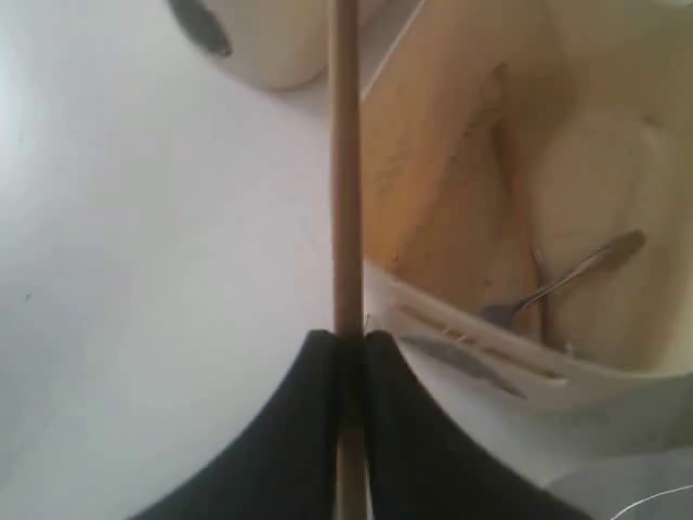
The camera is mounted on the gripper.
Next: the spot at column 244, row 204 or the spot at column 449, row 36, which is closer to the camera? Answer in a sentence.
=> The nearer one is the spot at column 449, row 36.
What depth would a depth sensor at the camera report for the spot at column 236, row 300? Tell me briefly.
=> 376 mm, roughly.
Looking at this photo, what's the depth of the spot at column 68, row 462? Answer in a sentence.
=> It's about 338 mm away.
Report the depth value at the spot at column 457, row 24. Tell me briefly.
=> Estimated at 345 mm.
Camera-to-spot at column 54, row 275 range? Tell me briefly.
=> 406 mm.
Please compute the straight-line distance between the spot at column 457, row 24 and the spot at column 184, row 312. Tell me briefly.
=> Around 267 mm.
